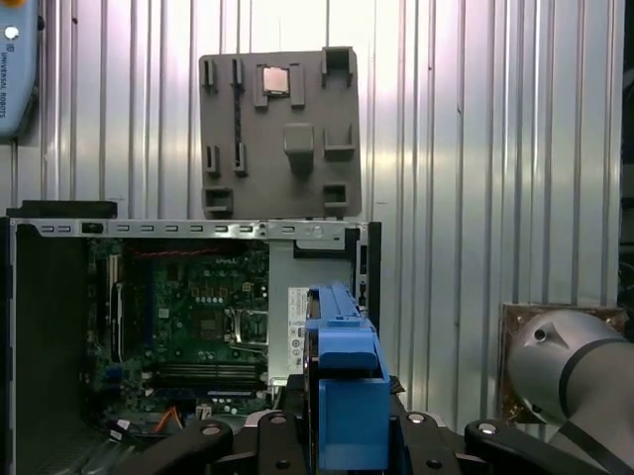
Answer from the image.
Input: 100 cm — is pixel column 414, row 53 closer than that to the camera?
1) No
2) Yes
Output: 2) Yes
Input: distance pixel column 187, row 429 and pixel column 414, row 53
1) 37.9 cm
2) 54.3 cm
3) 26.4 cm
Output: 2) 54.3 cm
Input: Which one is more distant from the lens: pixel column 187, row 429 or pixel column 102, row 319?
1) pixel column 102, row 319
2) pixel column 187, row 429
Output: 1) pixel column 102, row 319
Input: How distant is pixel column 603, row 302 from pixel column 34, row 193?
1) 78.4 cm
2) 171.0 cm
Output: 1) 78.4 cm
